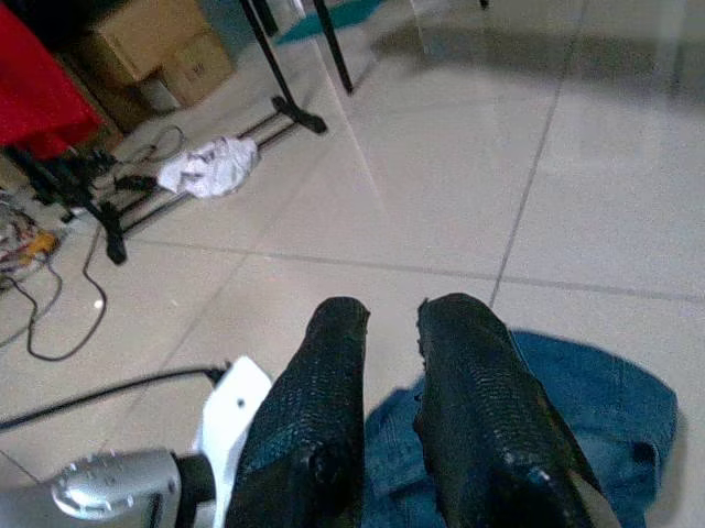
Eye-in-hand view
> How much larger is the depth of the white cloth at pixel column 208, row 164 than that of pixel column 462, row 228? I need it in cm.
49.4
> I need to know: is pixel column 616, row 349 nearer the camera than pixel column 293, row 206 is? Answer yes or no.
yes
> How much distance separates the camera from pixel column 227, row 468? I need it in cm.
28.4
> Does pixel column 12, row 292 appear deeper in the image than pixel column 477, row 205? Answer yes or no.
yes
